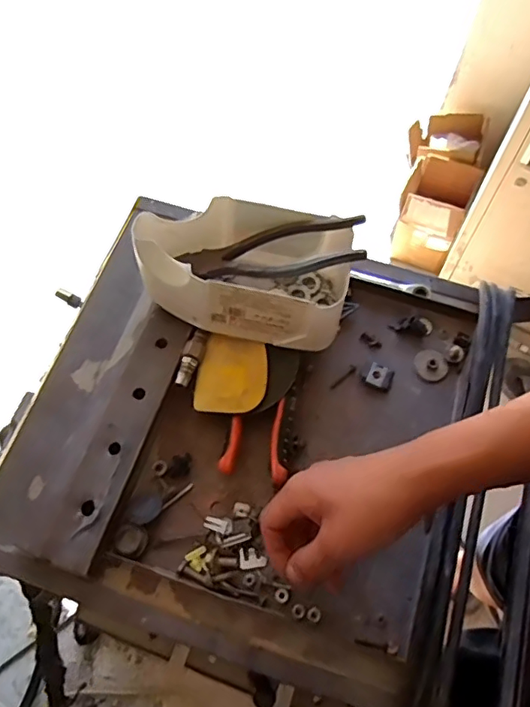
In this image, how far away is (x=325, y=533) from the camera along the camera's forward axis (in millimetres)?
343

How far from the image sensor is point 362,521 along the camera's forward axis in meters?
0.336

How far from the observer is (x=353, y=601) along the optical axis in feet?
1.405

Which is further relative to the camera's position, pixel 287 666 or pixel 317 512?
pixel 287 666

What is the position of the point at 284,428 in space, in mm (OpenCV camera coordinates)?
(17, 62, 455)

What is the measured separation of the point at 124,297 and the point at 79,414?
134 millimetres

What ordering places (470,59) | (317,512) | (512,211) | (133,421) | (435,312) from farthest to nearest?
(470,59) → (512,211) → (435,312) → (133,421) → (317,512)

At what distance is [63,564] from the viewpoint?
422 millimetres

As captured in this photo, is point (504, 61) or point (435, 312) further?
point (504, 61)

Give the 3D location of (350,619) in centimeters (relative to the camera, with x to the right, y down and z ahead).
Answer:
(6.7, 20.6, 42.3)

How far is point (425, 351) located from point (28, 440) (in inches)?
14.76

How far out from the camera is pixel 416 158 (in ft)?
5.104

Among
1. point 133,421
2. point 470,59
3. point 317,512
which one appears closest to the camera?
point 317,512

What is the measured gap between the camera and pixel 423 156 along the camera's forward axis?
152.2 cm

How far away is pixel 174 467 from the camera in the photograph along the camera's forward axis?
46.6 cm

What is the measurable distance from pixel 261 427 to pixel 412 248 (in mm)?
1210

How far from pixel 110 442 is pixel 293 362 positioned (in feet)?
0.549

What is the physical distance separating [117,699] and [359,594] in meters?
1.013

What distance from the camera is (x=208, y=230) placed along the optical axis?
47.1 cm

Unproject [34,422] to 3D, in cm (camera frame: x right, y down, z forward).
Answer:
(-21.4, 6.4, 50.7)

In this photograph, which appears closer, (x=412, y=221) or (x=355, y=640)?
(x=355, y=640)

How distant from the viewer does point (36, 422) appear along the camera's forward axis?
50.8 cm

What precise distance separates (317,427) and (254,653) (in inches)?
7.22
